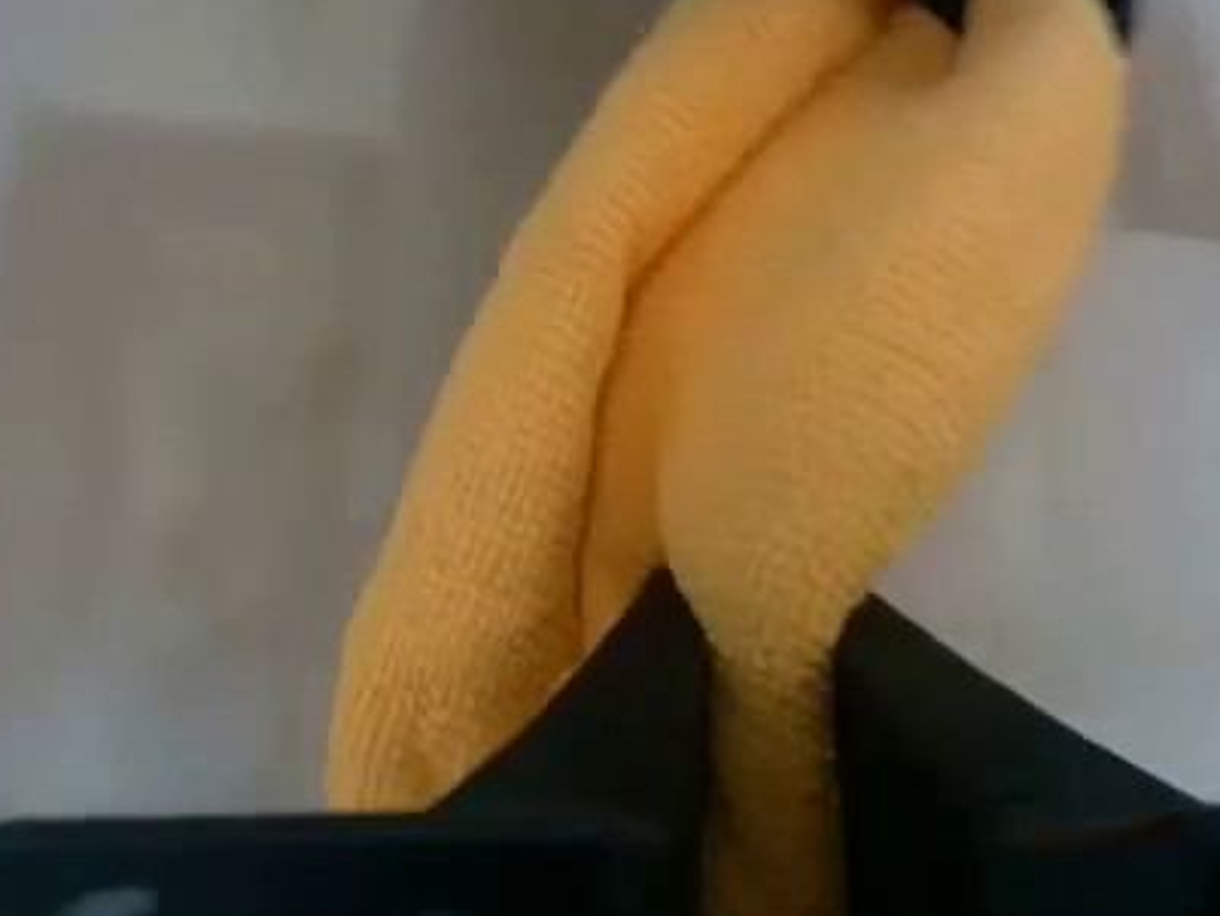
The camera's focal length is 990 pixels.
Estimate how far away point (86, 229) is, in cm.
10.9
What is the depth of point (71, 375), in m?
0.104
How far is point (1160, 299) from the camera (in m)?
0.127
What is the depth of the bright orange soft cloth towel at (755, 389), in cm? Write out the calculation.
Actual size ≈ 5.2 cm
Edge pixels: (487, 297), (970, 463)
Apparent size = sqrt((970 - 487)^2 + (463 - 297)^2) = 511 px
Depth = focal length * actual size / apparent size = 990 * 5.2 / 511 = 10.1 cm
